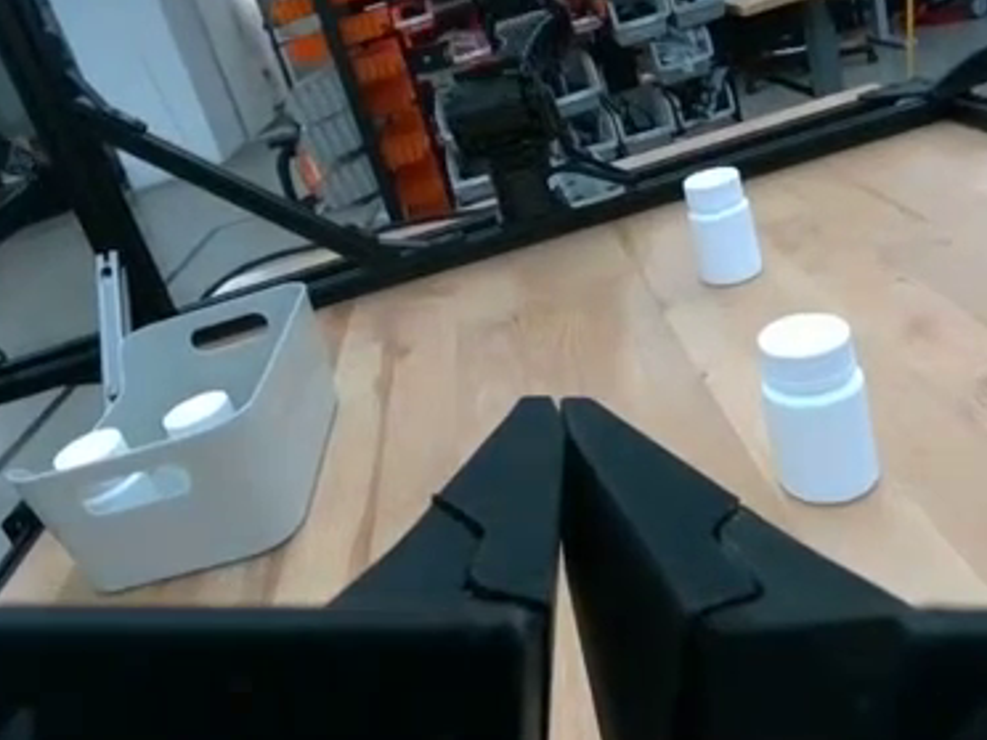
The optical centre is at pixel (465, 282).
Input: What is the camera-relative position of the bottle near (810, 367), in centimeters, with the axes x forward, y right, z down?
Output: (33.7, 13.5, 3.3)
